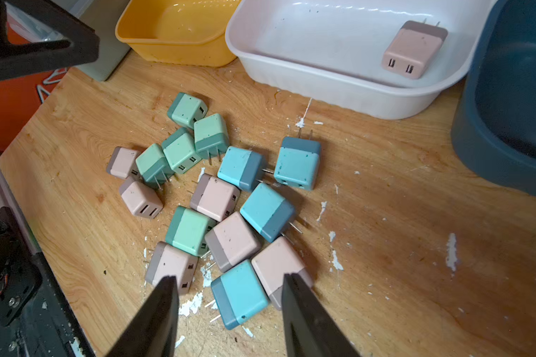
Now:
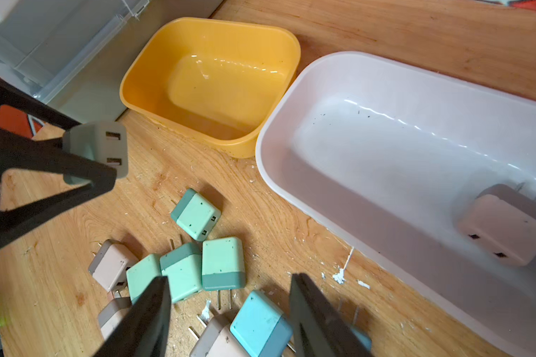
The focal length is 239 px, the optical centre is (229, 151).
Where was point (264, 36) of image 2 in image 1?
out of view
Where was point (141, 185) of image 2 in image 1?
[141, 109]
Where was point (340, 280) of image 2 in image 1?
[301, 125]
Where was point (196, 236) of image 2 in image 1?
[188, 122]
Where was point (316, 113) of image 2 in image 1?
[276, 19]
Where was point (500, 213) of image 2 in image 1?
[406, 38]
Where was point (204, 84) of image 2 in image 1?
[186, 24]
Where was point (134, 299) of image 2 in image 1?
[145, 174]
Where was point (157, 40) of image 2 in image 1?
out of view
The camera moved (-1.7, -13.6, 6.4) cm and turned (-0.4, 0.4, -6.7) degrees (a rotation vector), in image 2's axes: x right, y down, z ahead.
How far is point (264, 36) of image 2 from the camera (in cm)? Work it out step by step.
In image 1: out of view, so can't triangulate
Depth ≈ 32.0 cm
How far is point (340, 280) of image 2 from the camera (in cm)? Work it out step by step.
In image 1: (301, 125)
Lens distortion: small, but non-square pixels can throw off triangulation
Depth ≈ 22.7 cm
